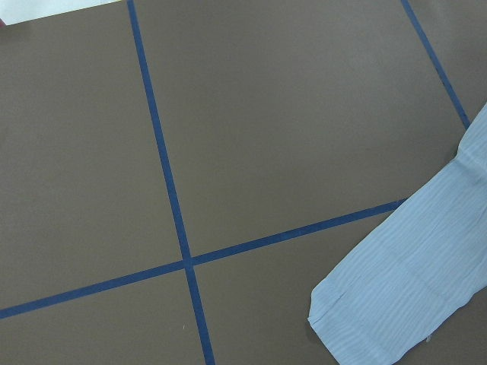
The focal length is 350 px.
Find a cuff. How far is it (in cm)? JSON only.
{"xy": [346, 322], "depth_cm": 39.9}
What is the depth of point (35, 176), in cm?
45.1
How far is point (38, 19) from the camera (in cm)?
52.3
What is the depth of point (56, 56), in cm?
50.3
